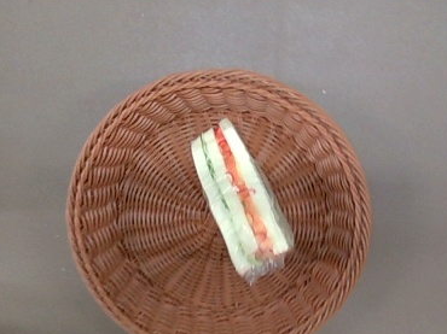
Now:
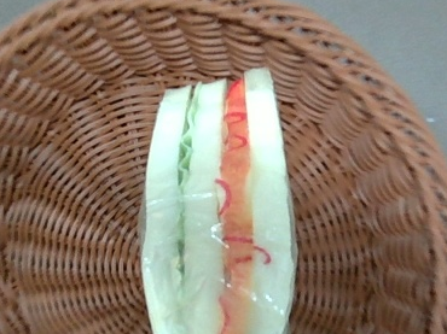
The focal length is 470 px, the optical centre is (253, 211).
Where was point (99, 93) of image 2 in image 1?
[145, 141]
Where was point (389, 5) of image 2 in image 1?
[280, 39]
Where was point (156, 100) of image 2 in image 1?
[176, 134]
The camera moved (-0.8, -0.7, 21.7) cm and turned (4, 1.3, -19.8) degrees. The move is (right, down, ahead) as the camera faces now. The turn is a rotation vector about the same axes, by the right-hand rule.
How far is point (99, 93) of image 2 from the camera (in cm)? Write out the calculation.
Match in image 1: (145, 141)
Lens distortion: small
With the camera's turn undone = (145, 141) rotated by (-4, -1.3, 19.8) degrees = (160, 139)
Shift in x = 160 - 99 = 61 px
Pixels from centre = 160 - 253 = -93 px
Depth = (focal length · move right - pixels from centre · move ahead) / shift = (470 · (-0.8) - (-93) · 21.7) / 61 = (-376 - (-2018.1)) / 61 = 1642.1 / 61 = 26.9 cm
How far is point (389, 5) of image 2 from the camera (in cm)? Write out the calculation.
Match in image 1: (280, 39)
Lens distortion: small
With the camera's turn undone = (280, 39) rotated by (-4, -1.3, 19.8) degrees = (319, 92)
Shift in y = 92 - 5 = 87 px
Pixels from centre = 92 - 211 = -119 px
Depth = (focal length · move down - pixels from centre · move ahead) / shift = (470 · (-0.7) - (-119) · 21.7) / 87 = (-329 - (-2582.3)) / 87 = 2253.3 / 87 = 25.9 cm
